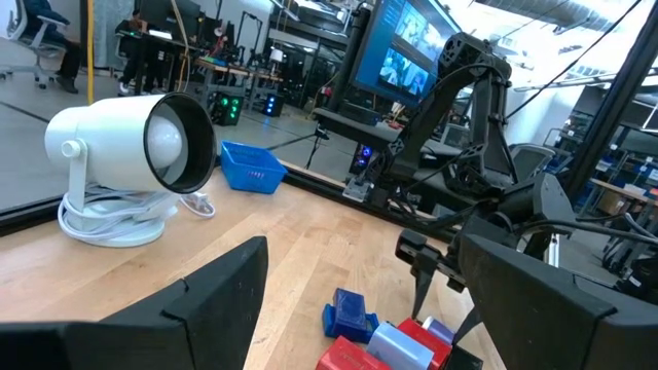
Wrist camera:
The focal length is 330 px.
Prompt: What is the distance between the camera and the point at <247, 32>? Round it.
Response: 430 centimetres

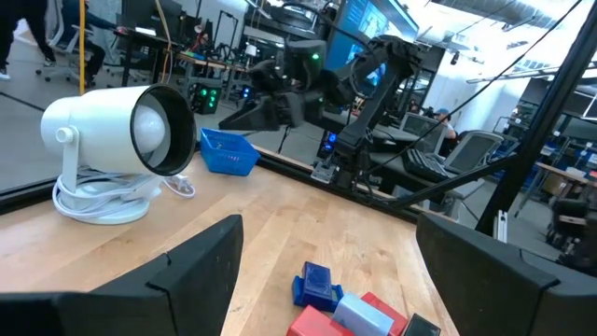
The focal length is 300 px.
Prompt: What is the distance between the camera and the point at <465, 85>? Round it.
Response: 417 centimetres

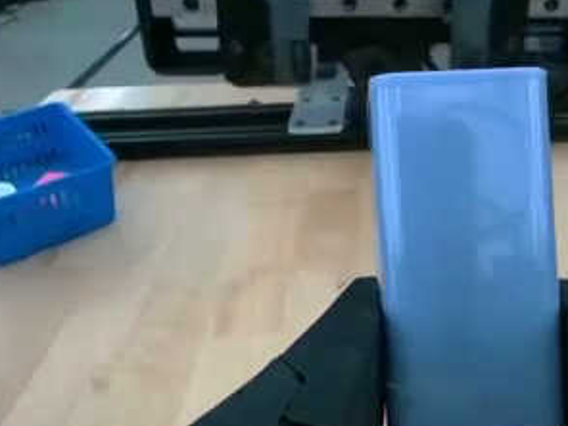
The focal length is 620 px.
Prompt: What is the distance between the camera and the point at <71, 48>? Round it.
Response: 368 centimetres

